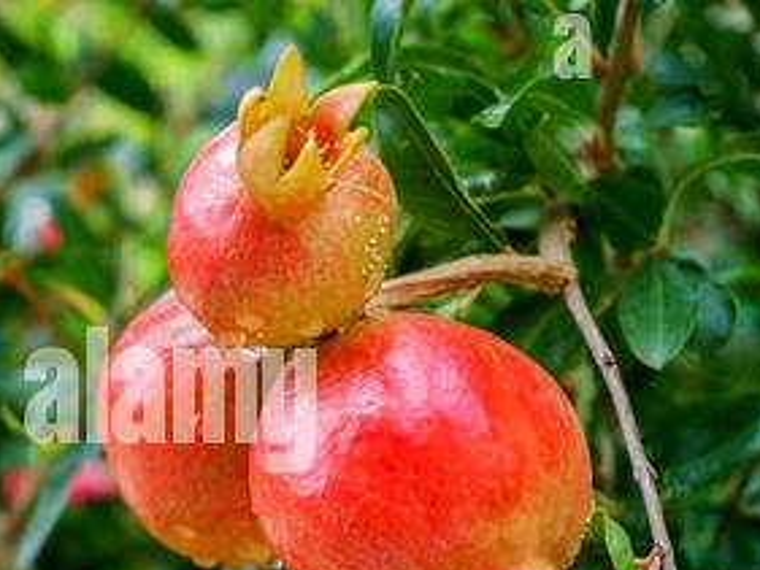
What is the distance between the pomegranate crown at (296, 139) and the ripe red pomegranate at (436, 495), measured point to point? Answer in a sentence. The Euclidean distance from the pomegranate crown at (296, 139) to the ripe red pomegranate at (436, 495) measures 84mm.
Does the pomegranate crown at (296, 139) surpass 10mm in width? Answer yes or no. Yes
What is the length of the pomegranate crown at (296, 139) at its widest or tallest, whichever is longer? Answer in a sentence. The maximum extent of the pomegranate crown at (296, 139) is roughly 36mm.
